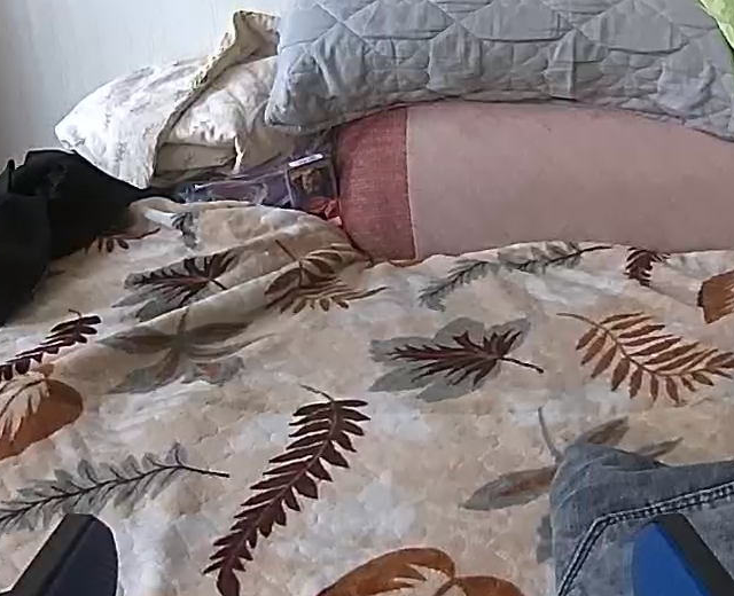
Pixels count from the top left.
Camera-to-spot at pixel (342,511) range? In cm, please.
From where the picture was taken, the spot at pixel (342,511) is about 47.5 cm away.
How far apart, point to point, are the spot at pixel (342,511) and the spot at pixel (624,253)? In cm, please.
As the crow flies, the spot at pixel (342,511) to the spot at pixel (624,253) is 50.3 cm.
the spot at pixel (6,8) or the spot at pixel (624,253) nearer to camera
In the comparison between the spot at pixel (6,8) and the spot at pixel (624,253), the closer to the camera is the spot at pixel (624,253).
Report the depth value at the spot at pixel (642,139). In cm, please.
From where the picture was taken, the spot at pixel (642,139) is about 79.3 cm away.
